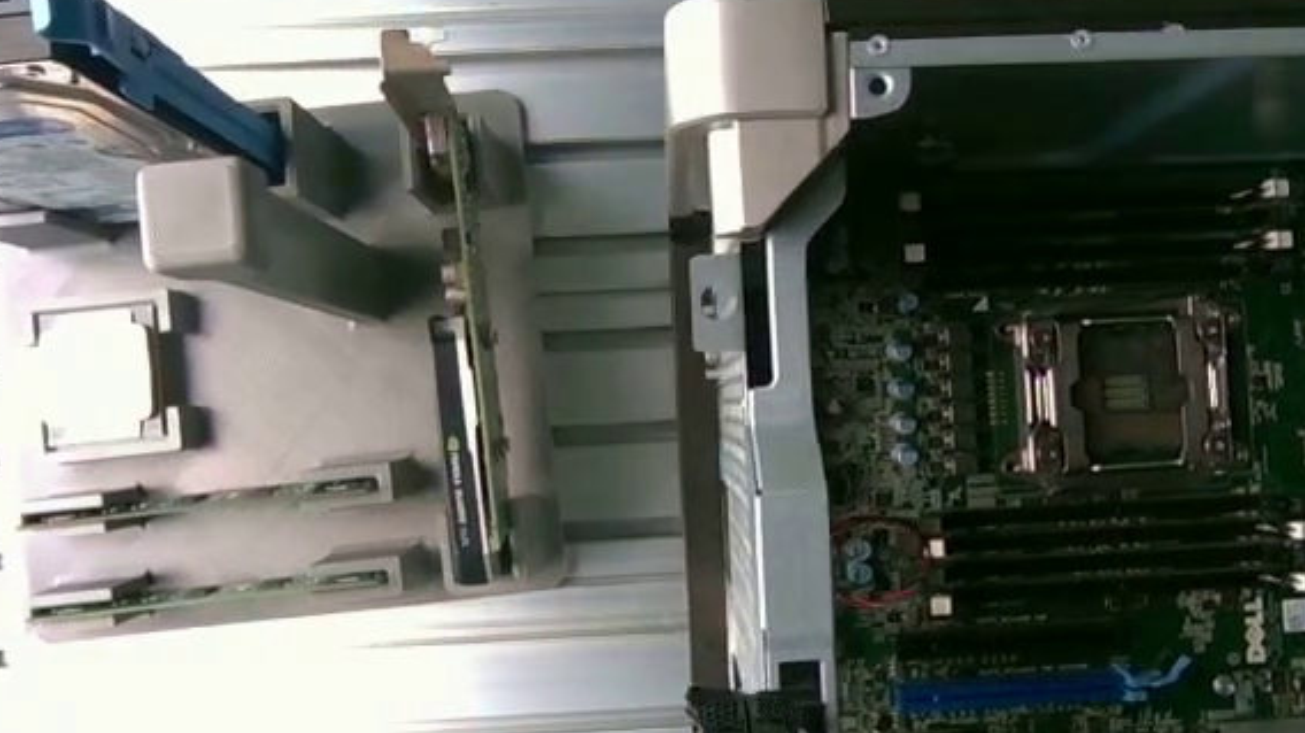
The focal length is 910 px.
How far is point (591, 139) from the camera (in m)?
0.383
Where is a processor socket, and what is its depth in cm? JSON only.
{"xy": [1126, 391], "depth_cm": 36.3}
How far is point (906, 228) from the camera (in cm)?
35.8
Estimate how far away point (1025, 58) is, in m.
0.219
